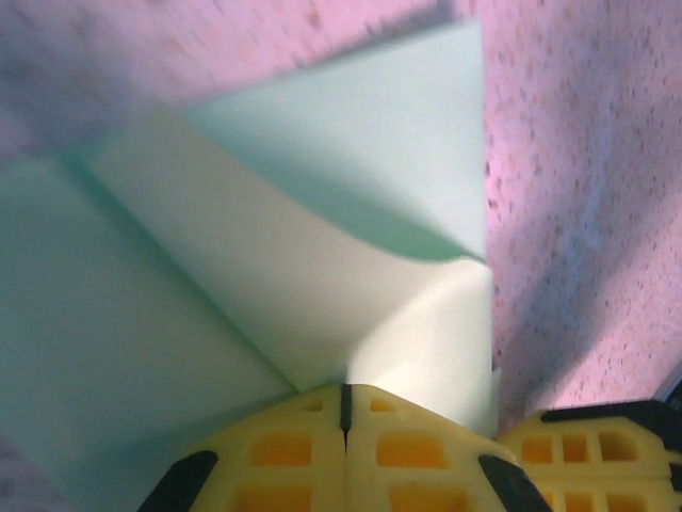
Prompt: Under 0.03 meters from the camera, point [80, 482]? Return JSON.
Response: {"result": false}

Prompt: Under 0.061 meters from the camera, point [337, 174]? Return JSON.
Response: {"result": false}

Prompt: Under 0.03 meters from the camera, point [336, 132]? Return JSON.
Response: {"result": false}

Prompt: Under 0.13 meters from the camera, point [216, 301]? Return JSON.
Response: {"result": true}

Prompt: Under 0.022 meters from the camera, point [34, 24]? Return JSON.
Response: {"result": false}

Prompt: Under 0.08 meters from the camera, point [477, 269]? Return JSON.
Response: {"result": false}

